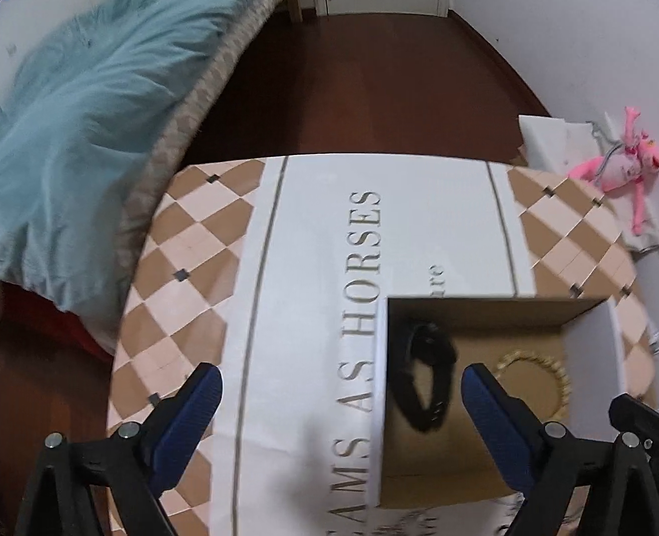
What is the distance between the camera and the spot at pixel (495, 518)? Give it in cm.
15.2 cm
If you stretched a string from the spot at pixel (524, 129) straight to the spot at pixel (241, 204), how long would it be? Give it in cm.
81.8 cm
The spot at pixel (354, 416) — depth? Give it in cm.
20.6 cm
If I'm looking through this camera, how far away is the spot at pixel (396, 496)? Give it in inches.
5.4 in
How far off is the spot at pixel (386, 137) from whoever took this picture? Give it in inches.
37.6 in
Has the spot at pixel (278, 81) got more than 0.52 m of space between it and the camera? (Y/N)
Y
